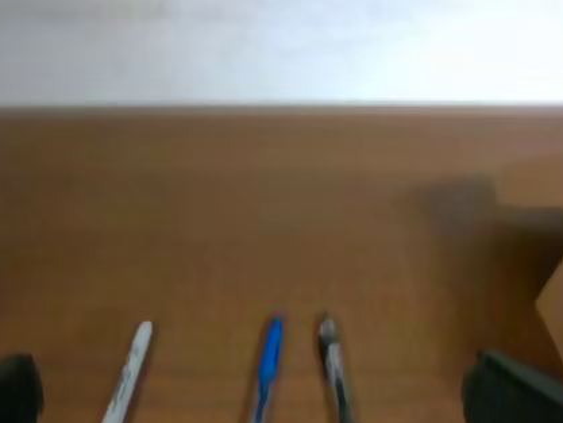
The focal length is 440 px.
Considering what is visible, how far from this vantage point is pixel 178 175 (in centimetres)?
48.2

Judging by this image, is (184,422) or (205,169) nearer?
(184,422)

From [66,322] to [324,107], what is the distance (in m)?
0.414

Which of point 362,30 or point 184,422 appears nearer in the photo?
point 184,422

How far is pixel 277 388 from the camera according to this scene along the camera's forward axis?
29.8 cm

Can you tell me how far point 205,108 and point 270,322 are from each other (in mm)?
354

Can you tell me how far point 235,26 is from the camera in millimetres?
529

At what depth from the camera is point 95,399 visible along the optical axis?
0.946 feet

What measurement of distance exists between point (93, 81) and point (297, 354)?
1.505 feet

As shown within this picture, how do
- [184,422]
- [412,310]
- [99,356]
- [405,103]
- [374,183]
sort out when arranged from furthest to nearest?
[405,103] > [374,183] > [412,310] > [99,356] > [184,422]

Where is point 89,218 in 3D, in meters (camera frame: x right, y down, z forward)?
(-0.192, 0.007, 0.428)

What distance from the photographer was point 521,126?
56.2cm

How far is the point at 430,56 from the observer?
55.4 centimetres

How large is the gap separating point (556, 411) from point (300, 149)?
1.519 ft

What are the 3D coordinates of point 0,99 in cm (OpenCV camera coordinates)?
(-39.0, -15.6, 58.7)

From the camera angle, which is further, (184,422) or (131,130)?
(131,130)

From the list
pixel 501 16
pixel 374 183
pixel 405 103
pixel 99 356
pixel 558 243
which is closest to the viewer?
pixel 99 356

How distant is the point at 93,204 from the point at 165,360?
0.205 m

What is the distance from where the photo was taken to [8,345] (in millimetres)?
318

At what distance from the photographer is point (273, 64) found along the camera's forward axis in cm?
56.0

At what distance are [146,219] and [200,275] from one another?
96mm

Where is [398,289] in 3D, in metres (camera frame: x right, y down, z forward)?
(0.096, 0.064, 0.364)

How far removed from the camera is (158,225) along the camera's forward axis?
421 millimetres
